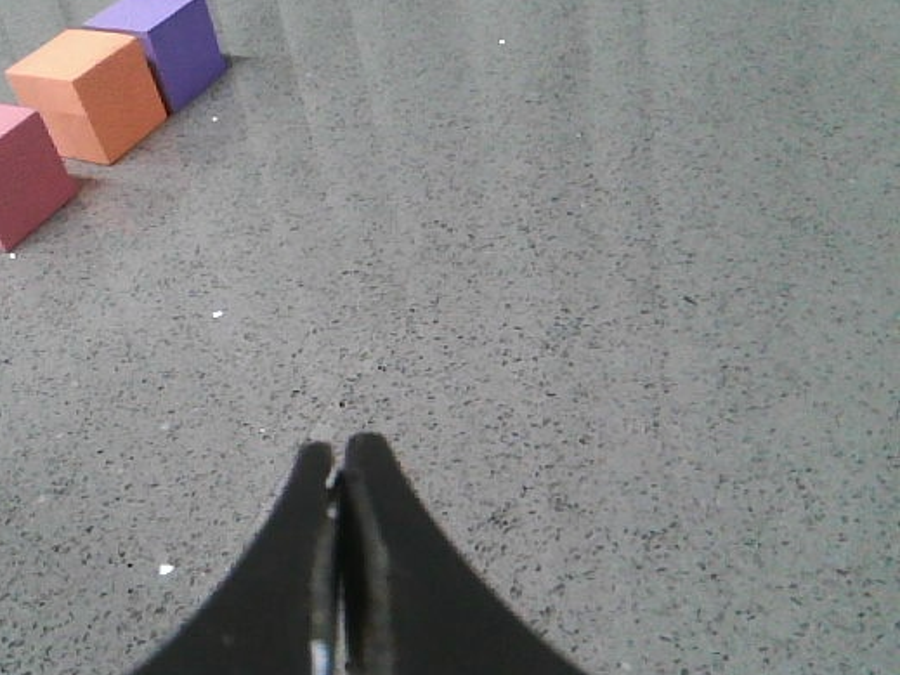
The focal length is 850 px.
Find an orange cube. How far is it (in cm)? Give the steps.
Pixel: (89, 80)
Edge pixels: (56, 36), (130, 148)
Span in pixels = sqrt((130 - 56)^2 + (148 - 36)^2) = 134 px
True span: about 8.7 cm
Depth = focal length * true span / span in pixels = 850 * 8.7 / 134 = 55.2 cm
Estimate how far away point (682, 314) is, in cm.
35.7
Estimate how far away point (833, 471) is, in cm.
29.1
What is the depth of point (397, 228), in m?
0.44
